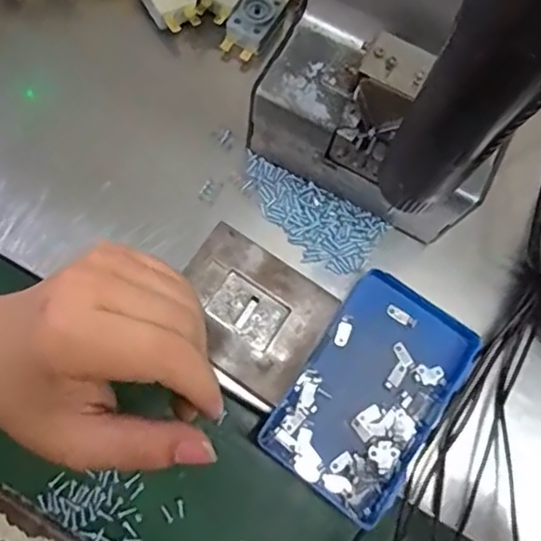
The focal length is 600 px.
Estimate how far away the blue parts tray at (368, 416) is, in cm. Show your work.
Endpoints: (433, 304), (312, 489)
Real size ≈ 12.0 cm
Size in the image = √((433 − 312)² + (489 − 304)²) = 221 px
Distance from the camera = focal length × real size ÷ size in the image = 600 × 12.0 ÷ 221 = 32.6 cm
